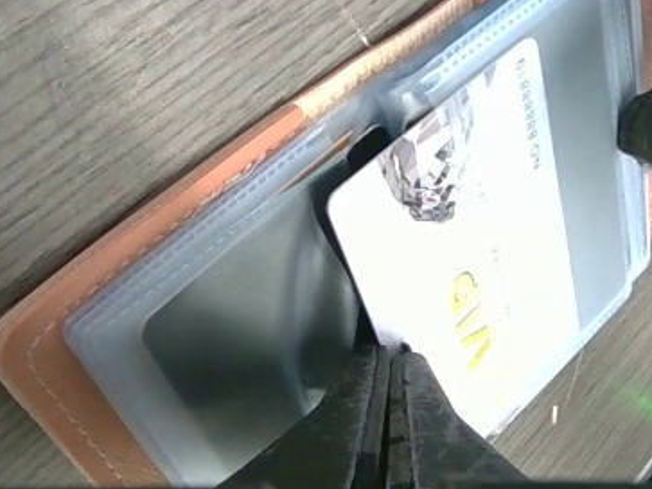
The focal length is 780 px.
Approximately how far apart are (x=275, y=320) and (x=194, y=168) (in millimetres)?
30

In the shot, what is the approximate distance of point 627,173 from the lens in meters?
0.185

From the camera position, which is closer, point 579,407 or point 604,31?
point 604,31

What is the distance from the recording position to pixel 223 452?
13.5 cm

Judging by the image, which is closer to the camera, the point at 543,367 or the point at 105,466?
the point at 105,466

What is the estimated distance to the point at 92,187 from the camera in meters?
0.109

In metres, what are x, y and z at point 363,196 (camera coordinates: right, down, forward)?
(0.007, -0.008, 0.131)

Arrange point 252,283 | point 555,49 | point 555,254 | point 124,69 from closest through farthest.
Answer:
point 124,69 → point 252,283 → point 555,49 → point 555,254

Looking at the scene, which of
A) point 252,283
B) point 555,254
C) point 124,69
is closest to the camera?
point 124,69

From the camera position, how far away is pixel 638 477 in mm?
305

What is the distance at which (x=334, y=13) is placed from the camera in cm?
12.5

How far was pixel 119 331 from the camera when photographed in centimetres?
11.5

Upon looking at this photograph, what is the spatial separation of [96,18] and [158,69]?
1.1 cm

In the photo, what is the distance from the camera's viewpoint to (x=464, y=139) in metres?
0.142

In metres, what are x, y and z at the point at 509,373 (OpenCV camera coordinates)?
(0.044, 0.031, 0.181)

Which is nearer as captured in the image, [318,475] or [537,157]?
[318,475]

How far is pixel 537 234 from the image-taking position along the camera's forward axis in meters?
0.168

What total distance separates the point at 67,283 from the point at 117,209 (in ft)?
0.040

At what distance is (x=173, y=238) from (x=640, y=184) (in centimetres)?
12.7

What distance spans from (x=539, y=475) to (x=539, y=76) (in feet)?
0.461

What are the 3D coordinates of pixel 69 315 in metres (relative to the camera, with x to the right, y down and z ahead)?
(-0.035, 0.010, 0.110)

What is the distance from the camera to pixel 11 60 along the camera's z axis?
0.097 m

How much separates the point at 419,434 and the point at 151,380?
0.148 feet
